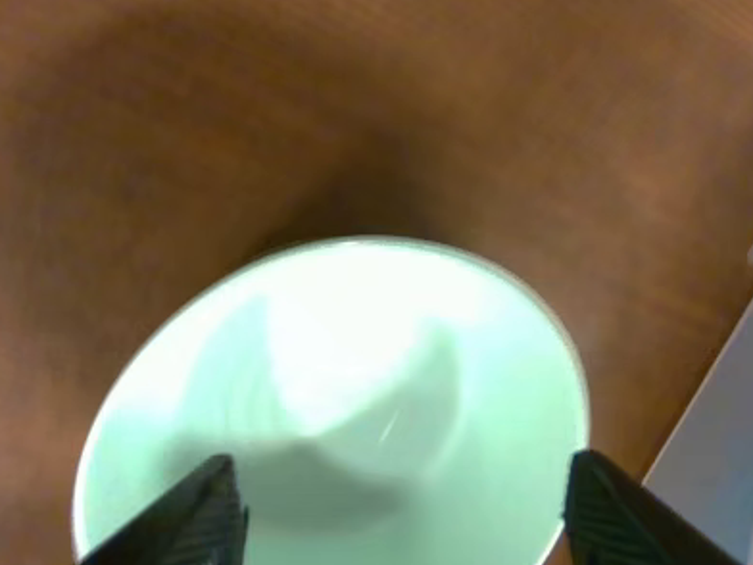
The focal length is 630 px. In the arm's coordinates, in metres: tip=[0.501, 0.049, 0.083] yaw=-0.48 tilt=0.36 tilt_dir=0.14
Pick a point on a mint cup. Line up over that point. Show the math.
Mint cup: pixel (367, 366)
Spot straight below the gripper: (317, 312)
Offset right in the image ≈ 0.015 m
Offset up in the image ≈ -0.019 m
Image right, in the arm's axes = (cos(yaw), sin(yaw)) = (cos(-0.48), sin(-0.48)) = (0.887, -0.462)
Image up, in the arm's axes = (-sin(yaw), cos(yaw)) = (0.462, 0.887)
Move = offset right * image right + offset up * image up = 0.015 * (0.887, -0.462) + (-0.019) * (0.462, 0.887) = (0.005, -0.024) m
New position = tip + move = (0.501, 0.049) + (0.005, -0.024) = (0.506, 0.025) m
Length of the move = sqrt(0.005^2 + (-0.024)^2) = 0.025 m
Lined up before moving (within 0.02 m)? 0.025 >= 0.02, so no
